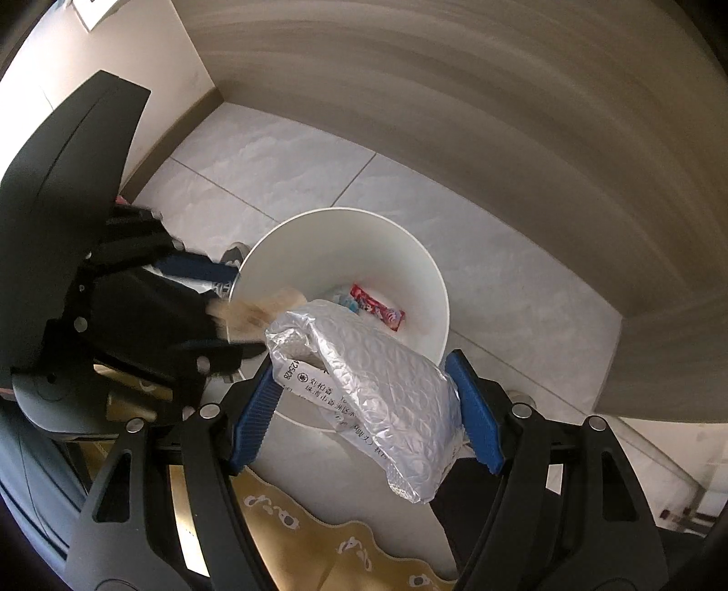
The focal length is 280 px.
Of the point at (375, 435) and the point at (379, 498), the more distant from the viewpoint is the point at (379, 498).
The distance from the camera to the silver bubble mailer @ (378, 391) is 7.8cm.
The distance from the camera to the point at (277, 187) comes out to 63.9cm.
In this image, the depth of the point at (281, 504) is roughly 37.7cm.
